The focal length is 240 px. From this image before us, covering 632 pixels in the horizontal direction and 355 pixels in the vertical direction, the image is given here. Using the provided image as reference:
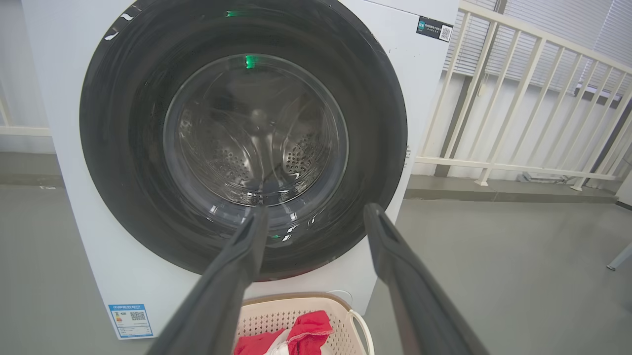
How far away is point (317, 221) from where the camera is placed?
18.81 inches

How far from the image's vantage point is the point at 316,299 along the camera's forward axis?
1.752ft

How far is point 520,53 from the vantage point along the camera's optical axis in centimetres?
128.8

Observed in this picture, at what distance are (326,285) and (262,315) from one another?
15.0 centimetres

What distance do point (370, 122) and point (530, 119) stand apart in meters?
1.692

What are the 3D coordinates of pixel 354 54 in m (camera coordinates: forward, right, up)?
(0.336, 0.053, 0.191)

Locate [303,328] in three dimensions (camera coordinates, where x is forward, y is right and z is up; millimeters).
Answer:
(475, -26, -278)

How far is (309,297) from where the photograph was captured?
1.738 ft

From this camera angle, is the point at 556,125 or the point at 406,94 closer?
the point at 406,94

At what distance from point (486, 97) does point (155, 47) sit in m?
1.689

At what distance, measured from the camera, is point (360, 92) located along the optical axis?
0.371 meters

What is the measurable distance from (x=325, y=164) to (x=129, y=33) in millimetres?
339

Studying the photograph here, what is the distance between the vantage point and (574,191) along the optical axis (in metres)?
1.755

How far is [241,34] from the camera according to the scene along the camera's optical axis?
319 millimetres

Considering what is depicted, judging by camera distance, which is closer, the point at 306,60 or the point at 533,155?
the point at 306,60

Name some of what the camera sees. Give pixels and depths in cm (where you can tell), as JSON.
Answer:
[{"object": "basket", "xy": [345, 316], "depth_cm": 54.0}, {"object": "door", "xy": [124, 124]}]

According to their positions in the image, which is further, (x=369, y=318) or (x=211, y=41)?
(x=369, y=318)

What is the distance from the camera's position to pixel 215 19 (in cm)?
30.1
